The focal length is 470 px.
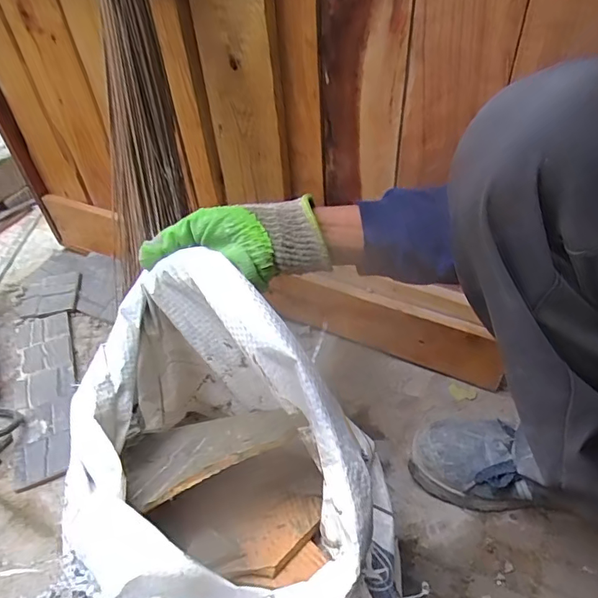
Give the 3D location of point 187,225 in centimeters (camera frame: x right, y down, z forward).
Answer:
(-10.0, -6.6, 44.3)

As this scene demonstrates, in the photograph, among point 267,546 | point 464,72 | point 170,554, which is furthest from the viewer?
point 464,72

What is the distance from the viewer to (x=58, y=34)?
2.111 ft

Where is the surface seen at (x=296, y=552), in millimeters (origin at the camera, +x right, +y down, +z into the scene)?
(-2, 200, 360)

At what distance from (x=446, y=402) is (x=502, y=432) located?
11.5 centimetres

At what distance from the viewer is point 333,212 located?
0.433 metres

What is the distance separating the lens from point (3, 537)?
0.526 m

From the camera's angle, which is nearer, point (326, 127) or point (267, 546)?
point (267, 546)

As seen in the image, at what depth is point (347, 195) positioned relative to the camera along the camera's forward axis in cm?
58.9

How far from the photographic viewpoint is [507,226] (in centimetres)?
25.5

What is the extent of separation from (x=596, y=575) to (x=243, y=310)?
443 mm

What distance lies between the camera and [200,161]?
644mm

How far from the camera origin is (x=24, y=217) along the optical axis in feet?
3.342

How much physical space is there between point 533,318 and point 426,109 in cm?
28.8

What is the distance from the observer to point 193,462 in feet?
1.252

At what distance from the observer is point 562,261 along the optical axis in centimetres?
25.2

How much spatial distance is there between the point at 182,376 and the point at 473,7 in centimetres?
45.6

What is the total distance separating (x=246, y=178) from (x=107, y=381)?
330 mm

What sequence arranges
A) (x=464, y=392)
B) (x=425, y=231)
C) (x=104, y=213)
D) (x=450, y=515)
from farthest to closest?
(x=104, y=213) > (x=464, y=392) > (x=450, y=515) > (x=425, y=231)

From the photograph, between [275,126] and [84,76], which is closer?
[275,126]

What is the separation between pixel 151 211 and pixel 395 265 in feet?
0.916

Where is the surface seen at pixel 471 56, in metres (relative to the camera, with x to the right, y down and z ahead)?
(0.159, -0.223, 0.442)

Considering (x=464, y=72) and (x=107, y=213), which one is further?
(x=107, y=213)
